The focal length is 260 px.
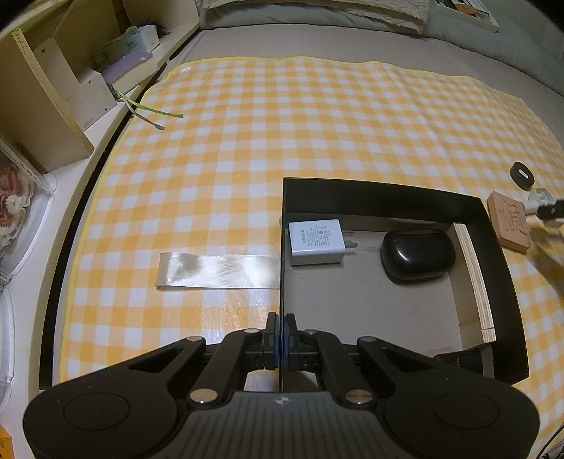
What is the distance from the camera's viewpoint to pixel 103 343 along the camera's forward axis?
205 mm

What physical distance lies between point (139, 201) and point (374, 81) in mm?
475

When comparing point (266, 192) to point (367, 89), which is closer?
point (266, 192)

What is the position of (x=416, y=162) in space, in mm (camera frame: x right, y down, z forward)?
(189, -131, 316)

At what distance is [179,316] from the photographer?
0.22 meters

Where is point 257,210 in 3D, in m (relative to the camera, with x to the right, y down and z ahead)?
(-0.025, -0.048, 0.271)

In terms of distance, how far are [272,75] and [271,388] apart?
502 millimetres

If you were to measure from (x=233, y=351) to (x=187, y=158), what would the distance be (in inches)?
11.54

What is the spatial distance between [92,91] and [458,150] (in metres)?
0.62

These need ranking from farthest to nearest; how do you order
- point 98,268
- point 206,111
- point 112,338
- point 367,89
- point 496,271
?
1. point 367,89
2. point 206,111
3. point 98,268
4. point 112,338
5. point 496,271

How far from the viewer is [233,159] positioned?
30.6 cm

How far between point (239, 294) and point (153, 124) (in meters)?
0.32

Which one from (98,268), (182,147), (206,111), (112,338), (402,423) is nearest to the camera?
(402,423)

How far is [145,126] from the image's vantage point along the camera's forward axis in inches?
13.54

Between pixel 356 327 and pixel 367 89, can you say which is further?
pixel 367 89

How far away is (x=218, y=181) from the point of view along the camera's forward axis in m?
0.29

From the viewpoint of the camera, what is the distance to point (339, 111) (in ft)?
1.19

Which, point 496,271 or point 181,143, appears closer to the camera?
point 496,271

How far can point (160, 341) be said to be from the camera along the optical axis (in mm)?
208

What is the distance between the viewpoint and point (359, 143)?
1.077 ft

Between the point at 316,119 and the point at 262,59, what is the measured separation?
0.26 metres

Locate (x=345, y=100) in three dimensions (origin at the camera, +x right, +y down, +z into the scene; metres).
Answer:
(0.107, -0.264, 0.379)

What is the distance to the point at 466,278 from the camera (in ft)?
0.69
